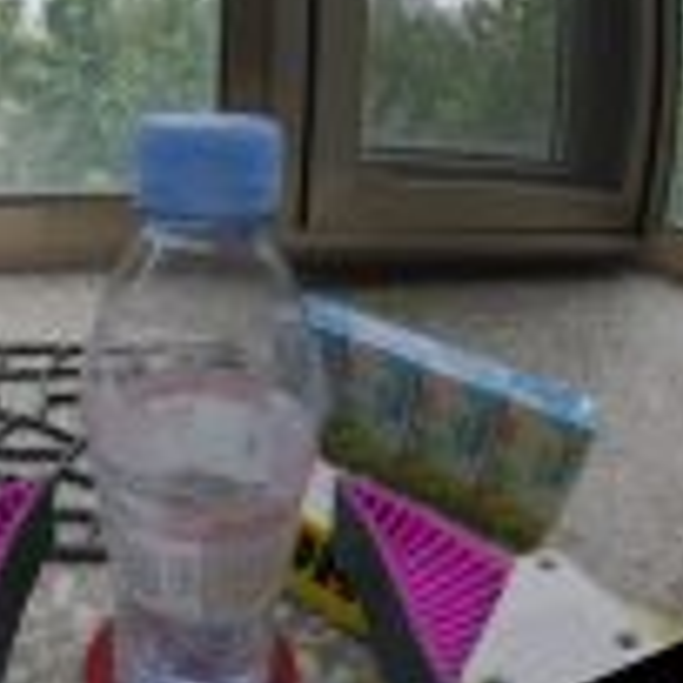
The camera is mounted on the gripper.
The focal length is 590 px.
- If I drew a straight line from the point at column 157, row 157 to the point at column 123, row 43, how long would it be?
(1) 1.211 m (2) 0.565 m
- (2) 0.565 m
- how far is the point at column 371, row 572 from the point at column 217, row 30 in real life
(1) 0.339 m (2) 0.619 m
- (2) 0.619 m
- Range to the point at column 431, row 50?
(1) 0.654 m (2) 0.220 m (3) 0.379 m
- (1) 0.654 m
- From the camera, how far is the point at column 16, row 63?
(1) 1.128 m (2) 0.355 m (3) 0.767 m (4) 0.522 m
- (4) 0.522 m
- Compute the depth of the point at column 217, row 30 in camera coordinates.
(1) 0.169 m (2) 0.312 m (3) 0.580 m (4) 1.075 m
- (3) 0.580 m
- What distance separates the point at column 157, row 157 from the camera?
(1) 0.176 m (2) 0.043 m (3) 0.110 m (4) 0.069 m
- (3) 0.110 m
